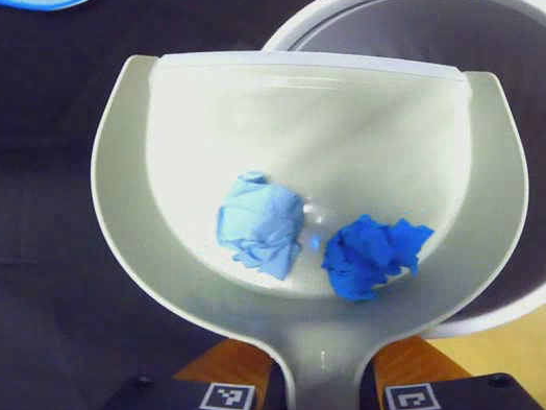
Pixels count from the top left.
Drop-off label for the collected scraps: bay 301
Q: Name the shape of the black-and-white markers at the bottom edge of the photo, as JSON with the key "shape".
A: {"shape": "square"}
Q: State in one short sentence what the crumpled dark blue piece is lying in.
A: The crumpled dark blue piece is lying in the dustpan.
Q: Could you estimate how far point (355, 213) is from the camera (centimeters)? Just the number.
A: 15.1
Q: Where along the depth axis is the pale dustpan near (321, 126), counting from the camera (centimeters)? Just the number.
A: 15.4
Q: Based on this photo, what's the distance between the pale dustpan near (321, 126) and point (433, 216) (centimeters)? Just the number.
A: 7.4
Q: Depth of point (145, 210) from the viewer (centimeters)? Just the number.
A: 14.9
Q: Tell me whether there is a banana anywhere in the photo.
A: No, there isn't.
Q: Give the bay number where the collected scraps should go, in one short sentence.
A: The collected scraps should go to bay 301.
